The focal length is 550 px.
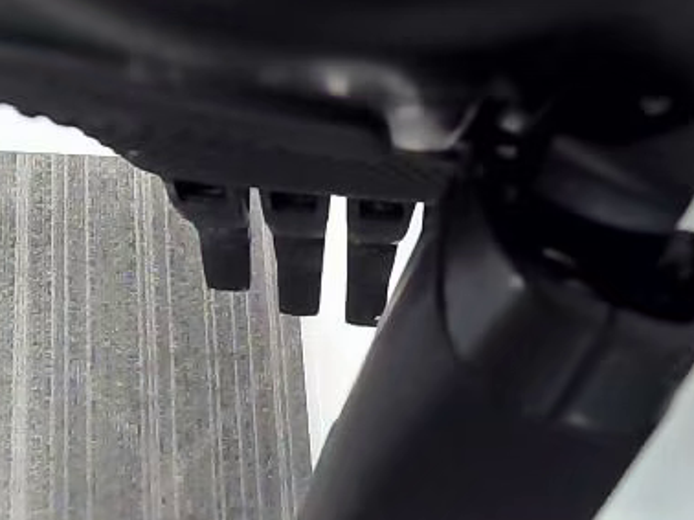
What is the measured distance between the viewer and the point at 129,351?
1.892 feet

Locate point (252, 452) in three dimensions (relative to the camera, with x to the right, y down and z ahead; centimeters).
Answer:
(-9.7, 19.8, 56.2)

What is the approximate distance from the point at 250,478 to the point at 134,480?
0.357 ft

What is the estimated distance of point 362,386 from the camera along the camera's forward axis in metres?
0.067

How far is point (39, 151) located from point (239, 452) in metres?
0.380

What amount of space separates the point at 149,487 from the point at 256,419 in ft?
0.385

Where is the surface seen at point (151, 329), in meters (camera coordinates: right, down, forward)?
(-0.200, 0.073, 0.587)

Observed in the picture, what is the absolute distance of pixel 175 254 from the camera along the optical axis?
2.022 ft

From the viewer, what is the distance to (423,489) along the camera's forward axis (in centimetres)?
6.3

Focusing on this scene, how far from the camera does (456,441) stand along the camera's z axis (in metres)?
0.058

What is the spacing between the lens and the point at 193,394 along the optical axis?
0.573 meters

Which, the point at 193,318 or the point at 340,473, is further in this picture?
the point at 193,318

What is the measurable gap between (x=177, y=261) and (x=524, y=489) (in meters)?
0.590

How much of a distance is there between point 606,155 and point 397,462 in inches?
1.55

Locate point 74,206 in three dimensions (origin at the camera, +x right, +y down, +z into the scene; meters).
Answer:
(-0.282, -0.053, 0.617)

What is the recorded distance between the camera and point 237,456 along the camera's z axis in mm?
559

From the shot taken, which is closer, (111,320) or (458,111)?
(458,111)

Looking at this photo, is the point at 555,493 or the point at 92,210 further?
the point at 92,210

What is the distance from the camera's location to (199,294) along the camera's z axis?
606 mm

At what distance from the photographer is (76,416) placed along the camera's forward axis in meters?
0.551

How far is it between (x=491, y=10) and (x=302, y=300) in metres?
0.107
